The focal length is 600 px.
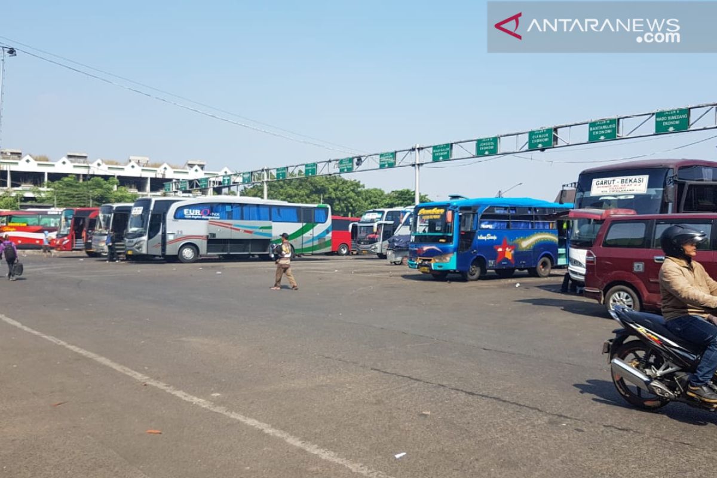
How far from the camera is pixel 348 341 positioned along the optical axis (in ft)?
30.2

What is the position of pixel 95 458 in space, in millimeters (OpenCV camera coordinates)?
(-1920, 1605, 4406)

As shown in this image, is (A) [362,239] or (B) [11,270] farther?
(A) [362,239]

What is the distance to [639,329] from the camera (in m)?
5.57

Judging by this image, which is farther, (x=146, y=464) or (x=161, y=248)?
(x=161, y=248)

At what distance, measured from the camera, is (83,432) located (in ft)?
16.3

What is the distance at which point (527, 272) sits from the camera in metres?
25.2

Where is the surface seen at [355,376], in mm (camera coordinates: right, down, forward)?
(-38, 1582, 6922)

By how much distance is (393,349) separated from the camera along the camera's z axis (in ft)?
28.2

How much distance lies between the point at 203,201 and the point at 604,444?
28.3 metres

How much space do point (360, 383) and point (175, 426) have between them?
217cm

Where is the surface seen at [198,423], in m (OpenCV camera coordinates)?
(-1.38, 1.59, 5.20)

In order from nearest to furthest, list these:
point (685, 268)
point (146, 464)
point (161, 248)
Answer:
1. point (146, 464)
2. point (685, 268)
3. point (161, 248)

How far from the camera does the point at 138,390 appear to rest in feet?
20.6

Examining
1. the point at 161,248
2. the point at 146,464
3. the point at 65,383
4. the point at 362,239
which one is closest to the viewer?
the point at 146,464

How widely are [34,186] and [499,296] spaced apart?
2814 inches

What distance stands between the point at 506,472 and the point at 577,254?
1231 cm

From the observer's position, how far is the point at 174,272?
77.6 ft

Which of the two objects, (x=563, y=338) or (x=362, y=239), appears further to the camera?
(x=362, y=239)

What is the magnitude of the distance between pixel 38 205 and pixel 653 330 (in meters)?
69.2

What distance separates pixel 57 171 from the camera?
76.2 m

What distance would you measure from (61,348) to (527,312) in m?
9.06

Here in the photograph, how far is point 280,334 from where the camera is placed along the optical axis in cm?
969
